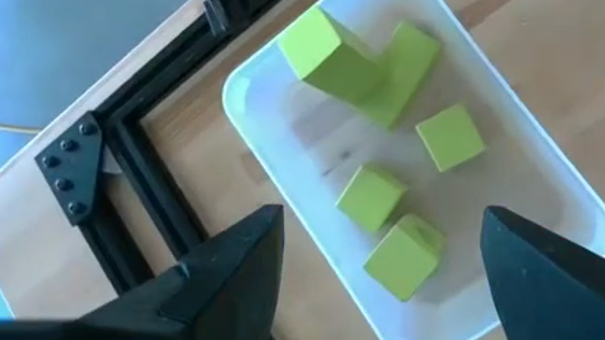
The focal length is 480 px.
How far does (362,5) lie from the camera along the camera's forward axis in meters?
0.27

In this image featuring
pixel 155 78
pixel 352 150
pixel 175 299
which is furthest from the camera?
pixel 155 78

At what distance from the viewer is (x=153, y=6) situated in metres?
1.38

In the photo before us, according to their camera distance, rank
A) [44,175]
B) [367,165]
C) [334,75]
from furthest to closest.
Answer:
[44,175], [367,165], [334,75]

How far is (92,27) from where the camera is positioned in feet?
4.77

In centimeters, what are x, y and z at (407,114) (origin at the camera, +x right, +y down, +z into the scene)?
(6.7, -3.6, 29.9)

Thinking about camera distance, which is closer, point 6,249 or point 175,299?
point 175,299

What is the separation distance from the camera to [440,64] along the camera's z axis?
0.952 ft

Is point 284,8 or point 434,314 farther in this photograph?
point 284,8

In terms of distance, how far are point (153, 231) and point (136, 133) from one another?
0.237ft

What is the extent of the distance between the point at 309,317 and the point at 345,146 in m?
0.12

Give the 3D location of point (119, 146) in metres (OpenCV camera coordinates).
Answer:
(-0.128, -0.017, 0.350)

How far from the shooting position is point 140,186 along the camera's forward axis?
0.34 metres

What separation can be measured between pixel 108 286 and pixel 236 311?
341 mm

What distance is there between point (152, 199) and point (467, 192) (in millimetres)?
213

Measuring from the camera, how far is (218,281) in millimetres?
71

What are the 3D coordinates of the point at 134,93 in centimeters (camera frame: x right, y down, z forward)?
(-11.8, -5.5, 34.7)

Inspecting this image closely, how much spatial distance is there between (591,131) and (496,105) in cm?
5.6

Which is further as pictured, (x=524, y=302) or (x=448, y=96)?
(x=448, y=96)

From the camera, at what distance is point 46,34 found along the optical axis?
1.51 metres

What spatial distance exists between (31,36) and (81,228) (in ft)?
4.67

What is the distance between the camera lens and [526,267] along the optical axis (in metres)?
0.08

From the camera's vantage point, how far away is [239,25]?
31.1 cm
